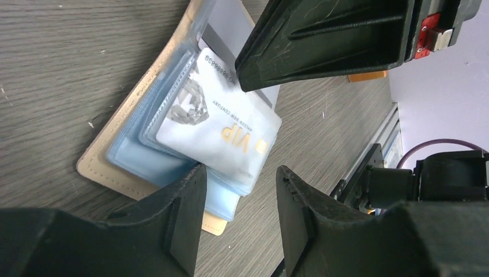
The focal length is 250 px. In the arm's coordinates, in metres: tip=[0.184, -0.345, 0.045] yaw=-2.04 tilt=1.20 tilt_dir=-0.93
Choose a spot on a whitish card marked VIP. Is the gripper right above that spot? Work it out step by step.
Whitish card marked VIP: at (225, 127)
Where the gripper would land: (231, 169)
Error right in the picture ≈ -0.011 m
Error up in the picture ≈ 0.025 m
Picture right, in the arm's axes = (cos(yaw), sin(yaw)) = (cos(-2.04), sin(-2.04)) = (-0.452, -0.892)
Picture up, in the arm's axes = (-sin(yaw), cos(yaw)) = (0.892, -0.452)
Move = error right × picture right + error up × picture up = -0.011 × (-0.452, -0.892) + 0.025 × (0.892, -0.452) = (0.027, -0.001) m
Target = tip + move = (0.184, -0.345) + (0.027, -0.001) = (0.211, -0.346) m
Distance to move = √(0.027² + (-0.001)²) = 0.027 m
Lined up (within 0.02 m)? 0.027 ≥ 0.02, so no
